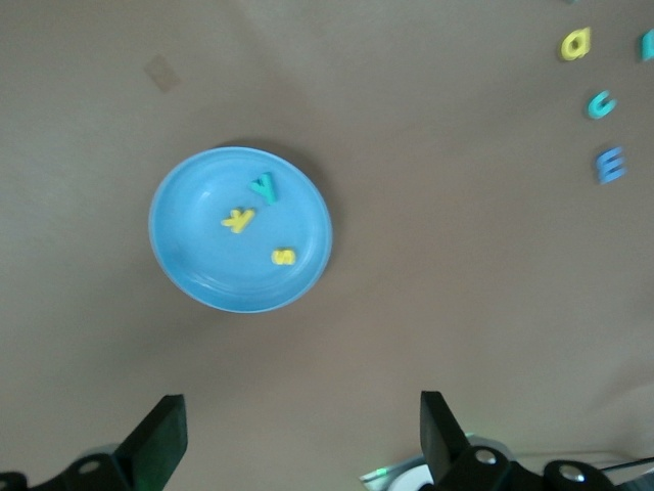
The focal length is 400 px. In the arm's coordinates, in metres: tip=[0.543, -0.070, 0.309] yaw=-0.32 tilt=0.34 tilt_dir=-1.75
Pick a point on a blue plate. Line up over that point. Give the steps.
Blue plate: pixel (226, 268)
Spot straight below the gripper: (306, 194)
Offset right in the image ≈ -0.100 m
Offset up in the image ≈ -0.090 m
Image right, in the arm's axes = (cos(yaw), sin(yaw)) = (cos(-0.32), sin(-0.32)) = (0.949, -0.315)
Image up, in the arm's axes = (-sin(yaw), cos(yaw)) = (0.315, 0.949)
Move = offset right · image right + offset up · image up = -0.100 · (0.949, -0.315) + (-0.090) · (0.315, 0.949) = (-0.123, -0.054) m
Goal = tip + move = (0.543, -0.070) + (-0.123, -0.054) = (0.420, -0.124) m
Length of the move = √((-0.123)² + (-0.054)²) = 0.134 m
Lined up to begin with (within 0.02 m)? 0.134 ≥ 0.02, so no
